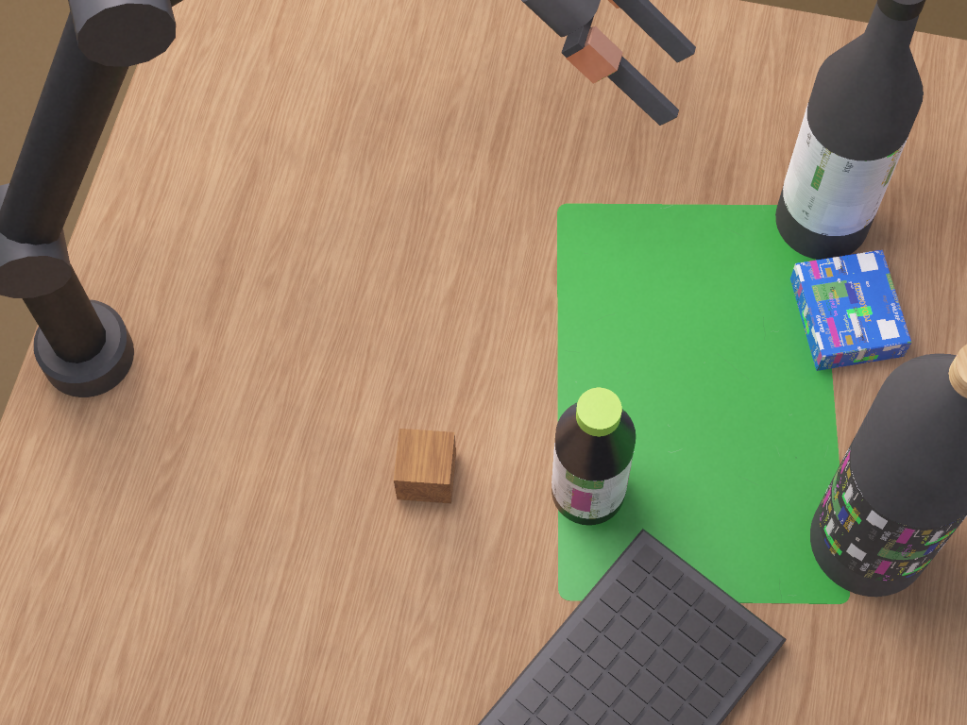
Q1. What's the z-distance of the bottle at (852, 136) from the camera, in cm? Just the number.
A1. 112.6

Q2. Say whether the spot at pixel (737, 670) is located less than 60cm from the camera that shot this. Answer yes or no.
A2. No.

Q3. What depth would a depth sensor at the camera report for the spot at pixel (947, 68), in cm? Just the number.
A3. 136.3

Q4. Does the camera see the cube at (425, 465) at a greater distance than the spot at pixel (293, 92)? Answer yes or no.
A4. No.

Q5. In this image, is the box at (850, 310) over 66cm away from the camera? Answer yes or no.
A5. Yes.

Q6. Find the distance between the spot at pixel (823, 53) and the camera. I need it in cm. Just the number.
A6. 137.2

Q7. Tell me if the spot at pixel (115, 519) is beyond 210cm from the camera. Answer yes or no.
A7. No.

